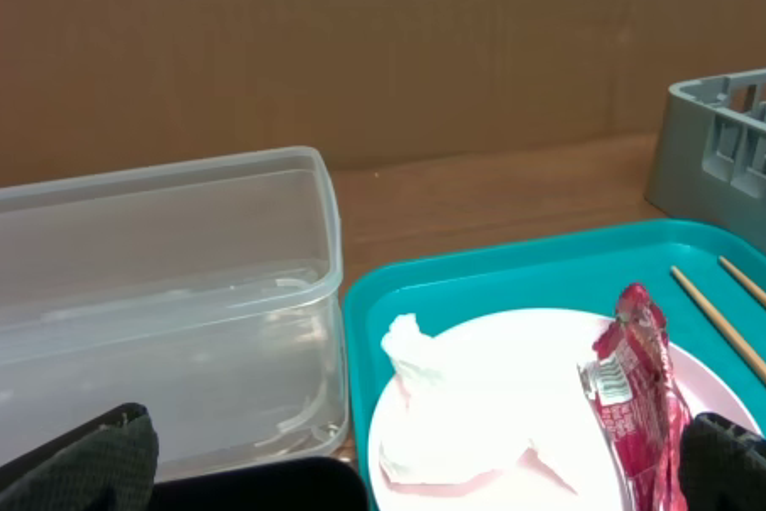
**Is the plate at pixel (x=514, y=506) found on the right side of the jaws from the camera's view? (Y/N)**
Y

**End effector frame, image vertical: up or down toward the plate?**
down

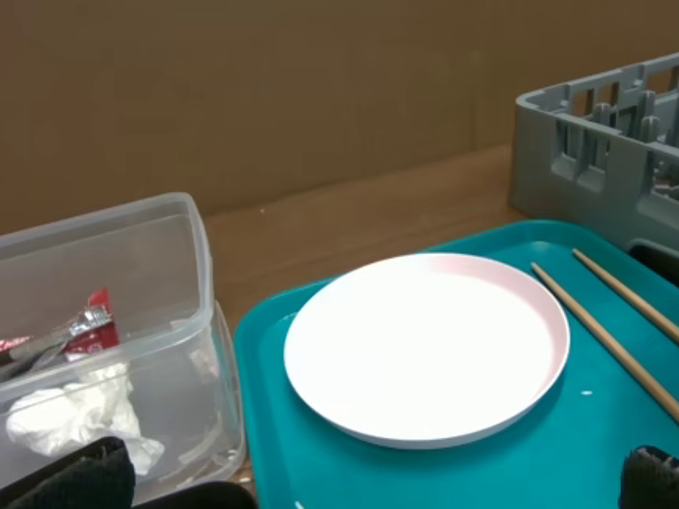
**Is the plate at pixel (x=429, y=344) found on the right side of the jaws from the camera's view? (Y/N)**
Y

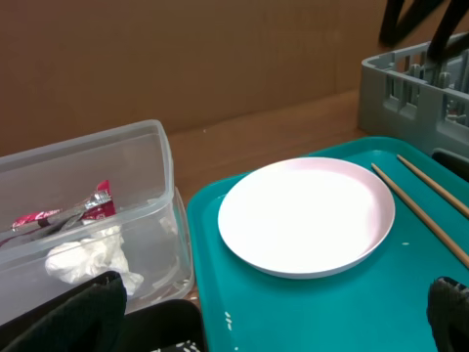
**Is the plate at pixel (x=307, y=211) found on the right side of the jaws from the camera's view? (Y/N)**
Y

